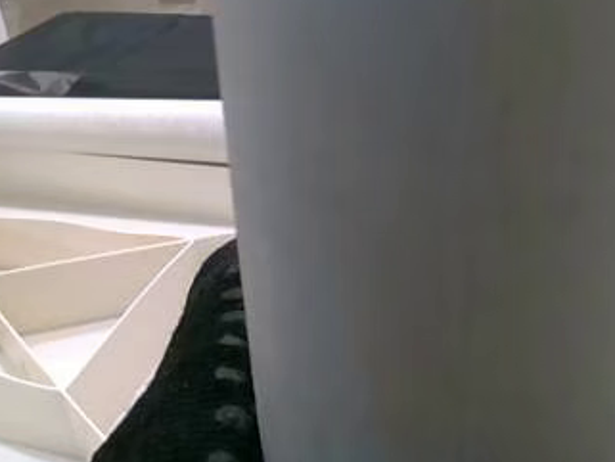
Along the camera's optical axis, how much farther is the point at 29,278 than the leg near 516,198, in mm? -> About 290 millimetres
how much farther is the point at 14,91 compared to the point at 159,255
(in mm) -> About 247 millimetres
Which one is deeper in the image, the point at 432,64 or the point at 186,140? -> The point at 186,140
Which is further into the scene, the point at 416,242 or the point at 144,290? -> The point at 144,290
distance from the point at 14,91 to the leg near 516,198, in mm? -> About 598 millimetres
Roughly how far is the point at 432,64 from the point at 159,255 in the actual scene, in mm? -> About 307 millimetres
